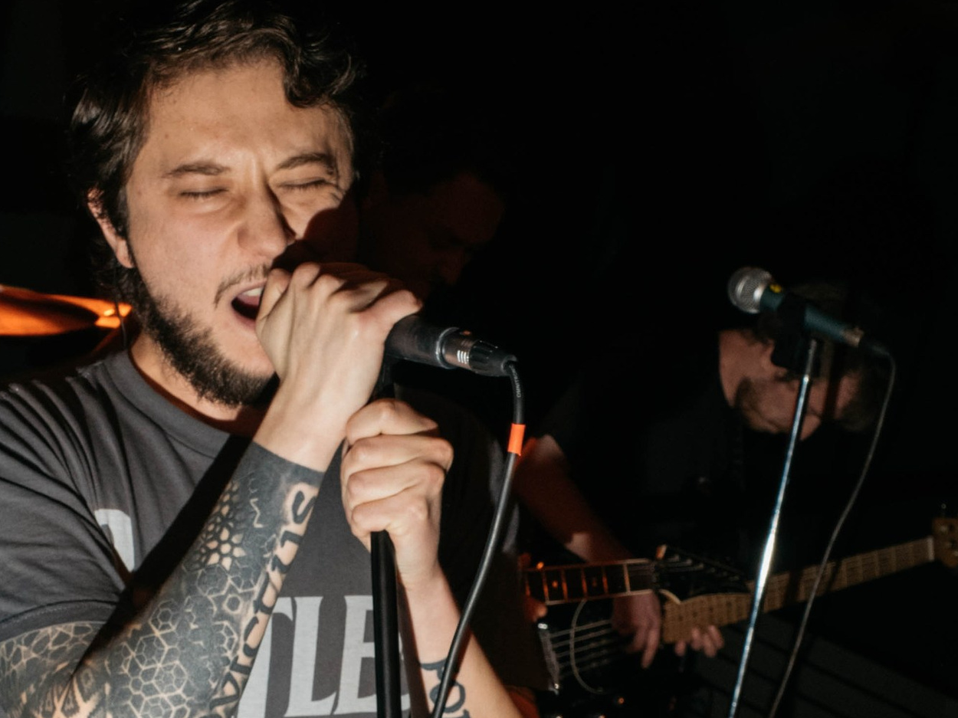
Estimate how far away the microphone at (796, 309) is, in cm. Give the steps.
Edge pixels: (733, 271), (859, 347)
True size across the view ≈ 16.3 cm
Apparent size = √((859 - 733)² + (347 - 271)²) = 147 px
Focal length ≈ 2290 px
Distance from the camera = focal length × true size / apparent size = 2290 × 16.3 / 147 = 253.9 cm
